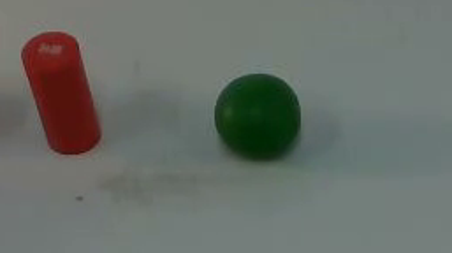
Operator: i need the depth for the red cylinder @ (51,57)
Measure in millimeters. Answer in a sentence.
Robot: Measured from the camera, the red cylinder @ (51,57) is 530 mm away.
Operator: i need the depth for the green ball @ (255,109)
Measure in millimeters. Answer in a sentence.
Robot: Measured from the camera, the green ball @ (255,109) is 539 mm away.
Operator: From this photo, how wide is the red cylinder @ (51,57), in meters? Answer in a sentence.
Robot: To fit around the red cylinder @ (51,57), the fingers should spread 0.026 m.
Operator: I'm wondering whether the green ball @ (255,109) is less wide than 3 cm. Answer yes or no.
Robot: no
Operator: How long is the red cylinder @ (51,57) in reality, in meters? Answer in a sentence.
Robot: Along its longest axis, the red cylinder @ (51,57) measures 0.065 m.
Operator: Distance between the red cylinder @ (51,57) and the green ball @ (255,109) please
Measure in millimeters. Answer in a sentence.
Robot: A straight line from the red cylinder @ (51,57) to the green ball @ (255,109) would be 103 mm long.
